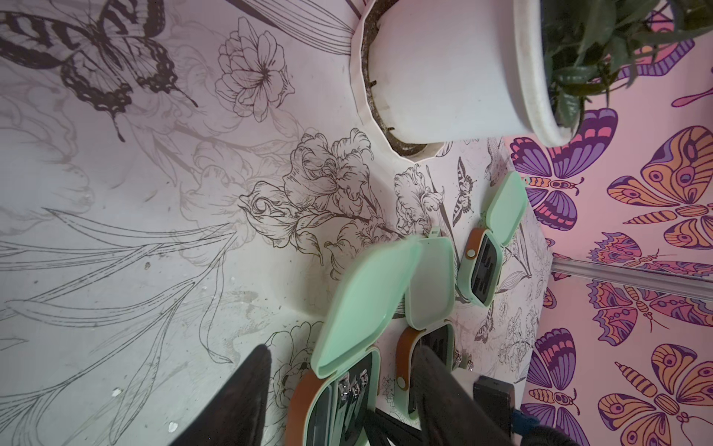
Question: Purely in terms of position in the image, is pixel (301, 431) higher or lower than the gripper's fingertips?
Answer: lower

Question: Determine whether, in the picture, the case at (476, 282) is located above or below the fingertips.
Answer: above

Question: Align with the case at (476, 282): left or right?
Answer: right

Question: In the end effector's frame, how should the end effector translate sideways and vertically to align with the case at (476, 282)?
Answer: right by 8.8 inches, then down by 7.6 inches

